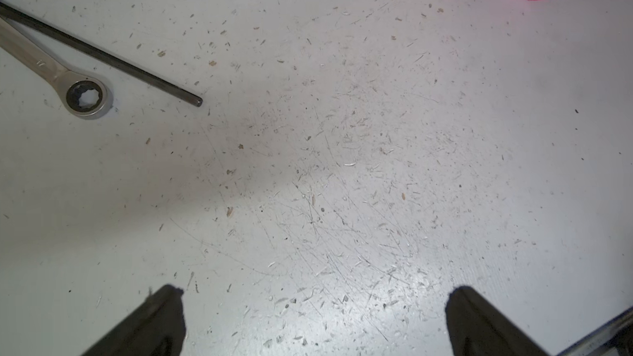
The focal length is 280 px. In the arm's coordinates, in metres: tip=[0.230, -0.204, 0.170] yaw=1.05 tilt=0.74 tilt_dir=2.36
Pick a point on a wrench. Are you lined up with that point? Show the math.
Wrench: pixel (69, 82)
Where the gripper would land if lowered straight down: (275, 247)
Error right in the picture ≈ -0.174 m
Error up in the picture ≈ 0.125 m
Picture right, in the arm's axes = (cos(yaw), sin(yaw)) = (cos(1.05), sin(1.05)) = (0.498, 0.867)
Picture up, in the arm's axes = (-sin(yaw), cos(yaw)) = (-0.867, 0.498)
Move = error right × picture right + error up × picture up = -0.174 × (0.498, 0.867) + 0.125 × (-0.867, 0.498) = (-0.195, -0.089) m
New position = tip + move = (0.230, -0.204) + (-0.195, -0.089) = (0.035, -0.293) m
Length of the move = √((-0.195)² + (-0.089)²) = 0.214 m
Lined up (within 0.02 m)? 0.214 ≥ 0.02, so no
